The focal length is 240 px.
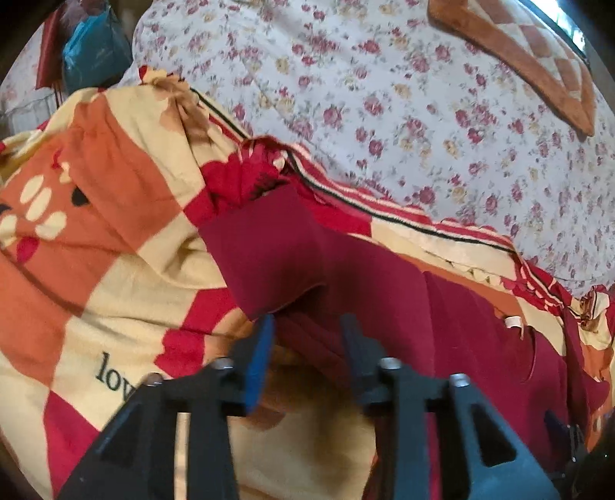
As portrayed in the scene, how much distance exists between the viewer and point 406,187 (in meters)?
0.28

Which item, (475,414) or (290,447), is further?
(290,447)

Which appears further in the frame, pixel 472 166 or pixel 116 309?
pixel 472 166

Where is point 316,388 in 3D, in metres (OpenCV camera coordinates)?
(0.006, 0.088, 0.143)

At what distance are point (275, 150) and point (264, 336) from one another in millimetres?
237

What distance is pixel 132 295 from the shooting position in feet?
0.49

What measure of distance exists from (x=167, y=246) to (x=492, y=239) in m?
0.42

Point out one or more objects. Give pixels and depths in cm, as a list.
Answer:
- folded sleeve [265, 250]: 18.3 cm

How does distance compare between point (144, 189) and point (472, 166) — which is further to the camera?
point (472, 166)

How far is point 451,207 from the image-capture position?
278 millimetres

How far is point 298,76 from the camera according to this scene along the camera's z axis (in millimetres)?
251

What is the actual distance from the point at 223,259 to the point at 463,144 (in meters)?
0.33

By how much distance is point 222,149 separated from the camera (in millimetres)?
239

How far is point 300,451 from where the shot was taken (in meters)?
0.11

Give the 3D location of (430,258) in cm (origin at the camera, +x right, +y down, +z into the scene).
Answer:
(15.3, 0.1, 26.9)

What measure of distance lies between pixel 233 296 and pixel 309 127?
22.8 centimetres

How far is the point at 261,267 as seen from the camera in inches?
6.89

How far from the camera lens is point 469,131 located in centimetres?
23.7
